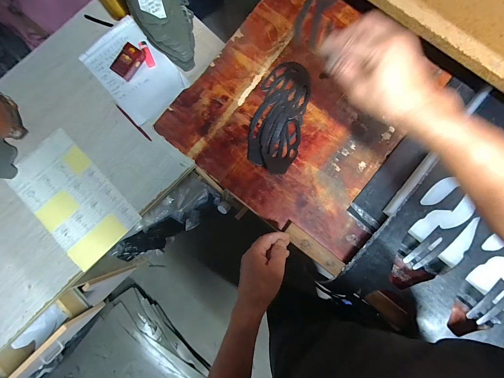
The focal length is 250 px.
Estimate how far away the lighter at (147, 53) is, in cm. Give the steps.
Edges: (141, 41), (152, 67)
Actual size parallel to the image plane ≈ 8.1 cm
Size in the image = √((152 - 141)² + (67 - 41)²) = 28 px
Depth = focal length × actual size / size in the image = 250 × 8.1 / 28 = 72.3 cm
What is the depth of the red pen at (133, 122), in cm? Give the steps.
Edges: (115, 105), (152, 141)
Actual size parallel to the image plane ≈ 14.0 cm
Size in the image = √((152 - 115)² + (141 - 105)²) = 52 px
Depth = focal length × actual size / size in the image = 250 × 14.0 / 52 = 67.3 cm
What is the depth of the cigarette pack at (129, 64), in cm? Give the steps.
Edges: (138, 48), (118, 75)
Actual size parallel to the image plane ≈ 9.1 cm
Size in the image = √((138 - 118)² + (75 - 48)²) = 34 px
Depth = focal length × actual size / size in the image = 250 × 9.1 / 34 = 66.9 cm
